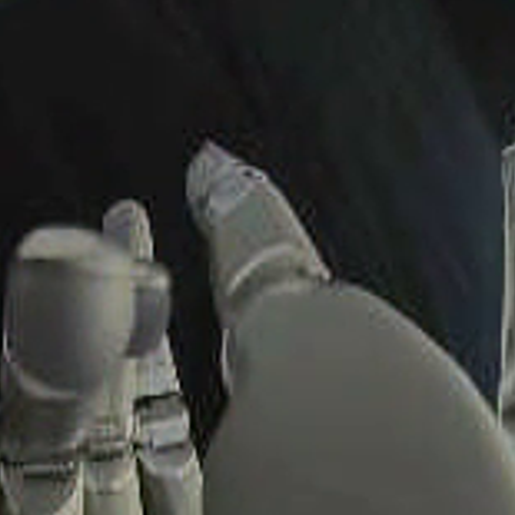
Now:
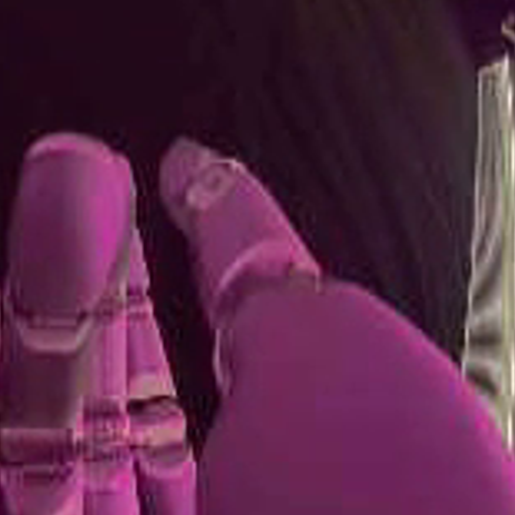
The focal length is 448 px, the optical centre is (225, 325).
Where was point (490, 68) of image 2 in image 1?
[514, 146]
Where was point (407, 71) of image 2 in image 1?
[432, 155]
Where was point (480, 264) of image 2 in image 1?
[509, 337]
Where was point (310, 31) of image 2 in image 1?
[338, 122]
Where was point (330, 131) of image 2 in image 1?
[359, 220]
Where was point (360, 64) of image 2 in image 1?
[387, 152]
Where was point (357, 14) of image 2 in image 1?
[383, 103]
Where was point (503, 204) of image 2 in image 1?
out of view
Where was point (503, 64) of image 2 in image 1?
out of view
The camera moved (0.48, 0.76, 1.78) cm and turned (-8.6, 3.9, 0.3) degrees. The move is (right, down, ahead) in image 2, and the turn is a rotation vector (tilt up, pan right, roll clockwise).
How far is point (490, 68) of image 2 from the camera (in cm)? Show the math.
In image 1: (514, 146)
Lens distortion: too large to triangulate
Estimated depth ≈ 227.2 cm
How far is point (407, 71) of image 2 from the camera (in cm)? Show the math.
In image 1: (432, 155)
Lens distortion: too large to triangulate
Estimated depth ≈ 148.2 cm
